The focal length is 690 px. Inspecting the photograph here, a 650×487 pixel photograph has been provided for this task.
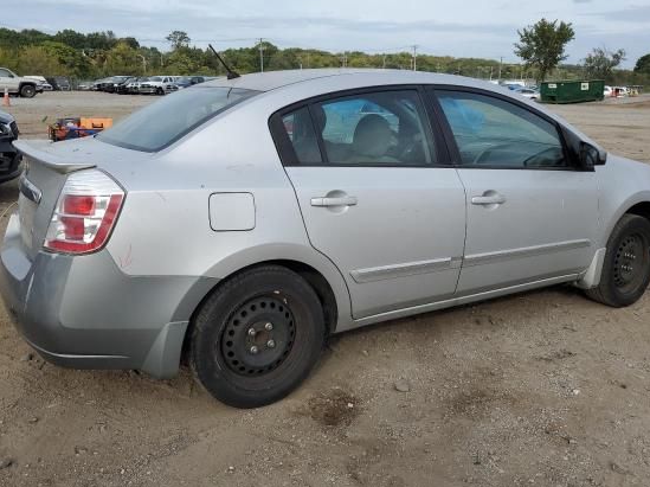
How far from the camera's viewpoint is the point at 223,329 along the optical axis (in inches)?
123

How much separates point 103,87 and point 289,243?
55.0 m

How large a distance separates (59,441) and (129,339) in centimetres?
56

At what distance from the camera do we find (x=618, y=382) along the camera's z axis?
3696 mm

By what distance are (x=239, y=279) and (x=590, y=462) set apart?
5.56 ft

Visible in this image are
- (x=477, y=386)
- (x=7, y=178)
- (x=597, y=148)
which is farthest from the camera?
(x=7, y=178)

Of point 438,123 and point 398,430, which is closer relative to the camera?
point 398,430

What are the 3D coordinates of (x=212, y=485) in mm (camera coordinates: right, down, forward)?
(-447, 959, 2759)

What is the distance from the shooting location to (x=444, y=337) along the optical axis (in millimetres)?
4226

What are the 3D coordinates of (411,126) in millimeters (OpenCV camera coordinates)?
(468, -635, 3723)

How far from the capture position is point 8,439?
302 cm

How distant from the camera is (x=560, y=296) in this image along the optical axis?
4982mm

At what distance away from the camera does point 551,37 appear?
60.6 m

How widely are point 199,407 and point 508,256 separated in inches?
75.7

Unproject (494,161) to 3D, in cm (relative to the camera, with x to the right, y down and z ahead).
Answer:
(97, -47, 395)

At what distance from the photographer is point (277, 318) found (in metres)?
3.28

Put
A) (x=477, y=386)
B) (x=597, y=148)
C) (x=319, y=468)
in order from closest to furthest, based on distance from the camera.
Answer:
(x=319, y=468) → (x=477, y=386) → (x=597, y=148)

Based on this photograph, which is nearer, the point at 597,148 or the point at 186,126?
the point at 186,126

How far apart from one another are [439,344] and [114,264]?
82.2 inches

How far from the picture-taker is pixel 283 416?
129 inches

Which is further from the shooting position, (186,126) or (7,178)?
(7,178)

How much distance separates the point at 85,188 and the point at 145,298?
0.51 metres

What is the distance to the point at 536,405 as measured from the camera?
3432mm
